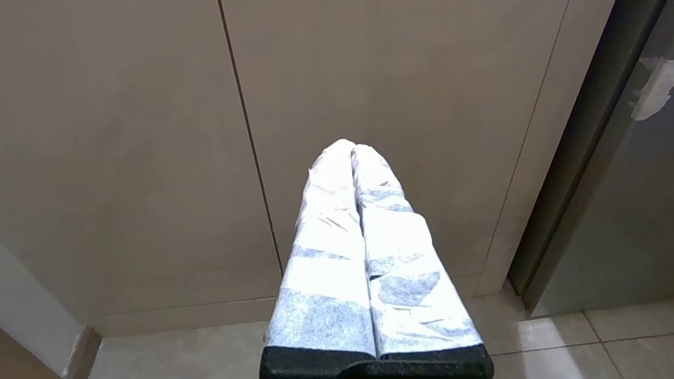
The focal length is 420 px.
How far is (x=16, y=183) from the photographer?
2.225 feet

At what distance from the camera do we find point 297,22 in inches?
21.46

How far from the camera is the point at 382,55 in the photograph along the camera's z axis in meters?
0.593

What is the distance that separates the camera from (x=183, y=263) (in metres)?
0.865

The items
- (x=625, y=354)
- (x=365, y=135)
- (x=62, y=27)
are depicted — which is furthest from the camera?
(x=625, y=354)

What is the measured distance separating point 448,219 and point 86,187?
67.4 cm

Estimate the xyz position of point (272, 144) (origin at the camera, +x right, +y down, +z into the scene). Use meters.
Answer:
(-0.107, -0.073, 0.680)

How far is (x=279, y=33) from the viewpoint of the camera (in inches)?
21.78

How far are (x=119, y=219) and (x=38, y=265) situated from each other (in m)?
0.241

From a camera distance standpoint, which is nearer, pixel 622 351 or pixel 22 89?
pixel 22 89

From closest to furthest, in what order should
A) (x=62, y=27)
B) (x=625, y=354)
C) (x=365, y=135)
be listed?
(x=62, y=27), (x=365, y=135), (x=625, y=354)

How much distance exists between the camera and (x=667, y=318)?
99.1 centimetres

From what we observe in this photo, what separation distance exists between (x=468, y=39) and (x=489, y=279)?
63.1 cm

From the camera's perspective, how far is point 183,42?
54.6cm

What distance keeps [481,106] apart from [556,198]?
27.7 cm

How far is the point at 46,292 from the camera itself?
88.3 cm

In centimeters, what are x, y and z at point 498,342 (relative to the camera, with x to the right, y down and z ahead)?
(36.8, 34.9, 98.4)

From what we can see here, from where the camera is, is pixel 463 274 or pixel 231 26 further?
pixel 463 274

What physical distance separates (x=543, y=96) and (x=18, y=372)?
3.572ft

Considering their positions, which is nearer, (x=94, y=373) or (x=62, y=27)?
(x=62, y=27)

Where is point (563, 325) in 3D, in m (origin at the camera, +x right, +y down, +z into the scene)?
(0.521, 0.313, 0.999)

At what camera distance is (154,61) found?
559 mm

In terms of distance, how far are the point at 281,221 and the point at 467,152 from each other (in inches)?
14.20
